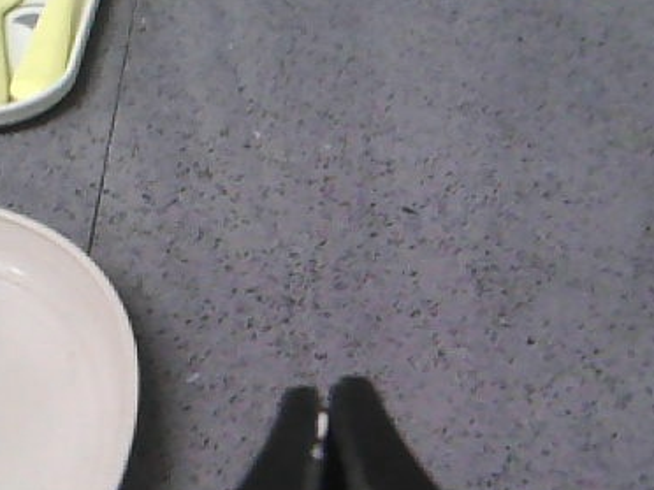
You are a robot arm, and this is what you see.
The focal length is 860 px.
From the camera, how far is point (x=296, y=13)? 0.451m
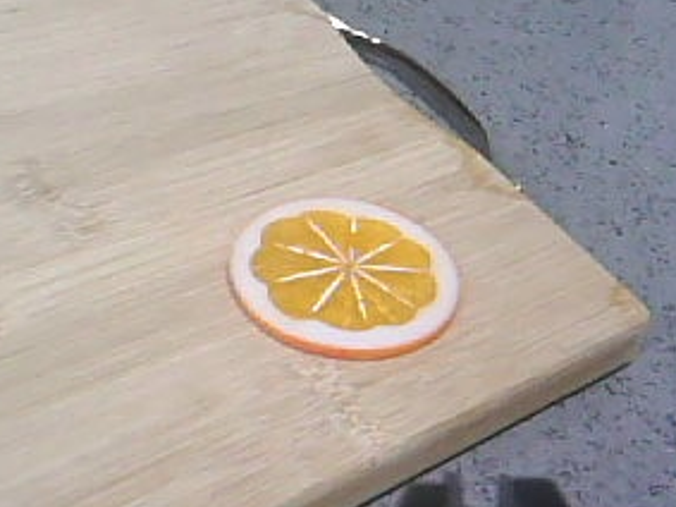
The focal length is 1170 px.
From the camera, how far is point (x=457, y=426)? 0.274m
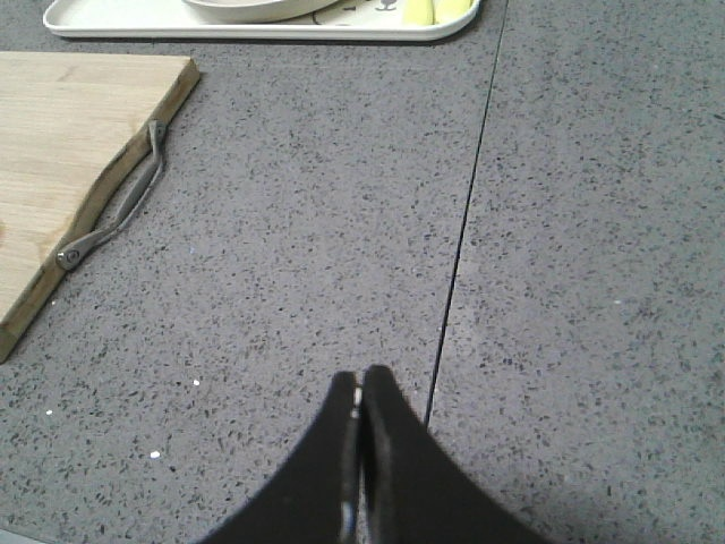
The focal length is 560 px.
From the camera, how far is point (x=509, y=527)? 0.063m
